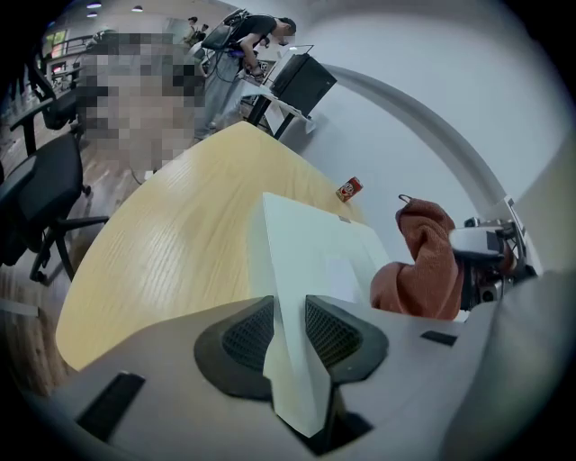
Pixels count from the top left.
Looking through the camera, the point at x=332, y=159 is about 124.5cm away.
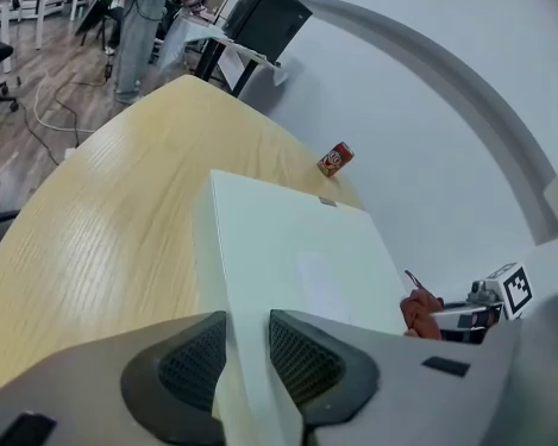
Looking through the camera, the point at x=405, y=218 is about 85.9cm away.
